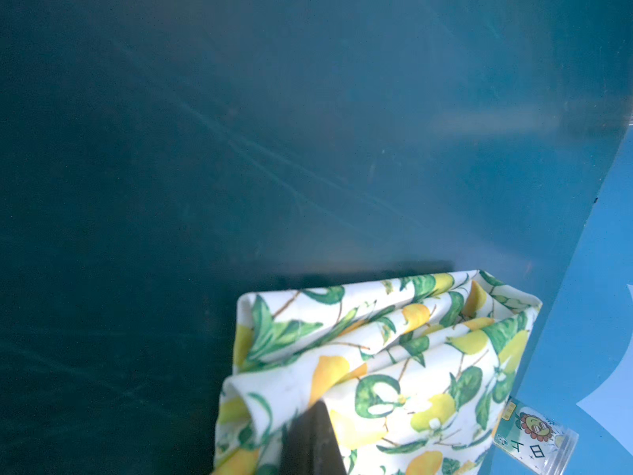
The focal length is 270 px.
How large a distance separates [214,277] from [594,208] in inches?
24.68

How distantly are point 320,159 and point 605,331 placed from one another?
635 mm

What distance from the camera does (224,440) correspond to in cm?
7.0

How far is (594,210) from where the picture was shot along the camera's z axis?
1.492 feet

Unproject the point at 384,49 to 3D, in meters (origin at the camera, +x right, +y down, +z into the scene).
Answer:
(0.021, -0.054, 0.086)

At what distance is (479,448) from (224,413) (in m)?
0.153

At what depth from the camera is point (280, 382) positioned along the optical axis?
0.225ft

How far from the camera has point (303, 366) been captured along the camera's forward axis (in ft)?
0.243

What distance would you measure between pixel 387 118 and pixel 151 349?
0.095 m

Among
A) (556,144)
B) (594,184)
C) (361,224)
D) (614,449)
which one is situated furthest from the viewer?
(614,449)

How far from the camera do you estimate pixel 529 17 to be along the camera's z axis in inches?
5.56

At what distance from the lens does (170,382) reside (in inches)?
2.59

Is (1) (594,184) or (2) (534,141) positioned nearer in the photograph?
(2) (534,141)

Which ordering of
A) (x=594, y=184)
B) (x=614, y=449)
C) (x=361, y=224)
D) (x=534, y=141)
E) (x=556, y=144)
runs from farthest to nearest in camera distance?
(x=614, y=449), (x=594, y=184), (x=556, y=144), (x=534, y=141), (x=361, y=224)

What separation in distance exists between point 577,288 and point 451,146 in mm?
531

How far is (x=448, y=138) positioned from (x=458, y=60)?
27 mm

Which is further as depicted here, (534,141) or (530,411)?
(530,411)

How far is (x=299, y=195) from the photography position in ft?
0.256

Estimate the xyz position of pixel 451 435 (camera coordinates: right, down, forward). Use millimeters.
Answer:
(64, 88, 121)

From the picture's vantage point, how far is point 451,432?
4.73 inches

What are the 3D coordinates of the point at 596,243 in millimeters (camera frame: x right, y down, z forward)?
(472, 9, 454)

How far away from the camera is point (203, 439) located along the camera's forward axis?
76 mm

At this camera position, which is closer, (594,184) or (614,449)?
(594,184)
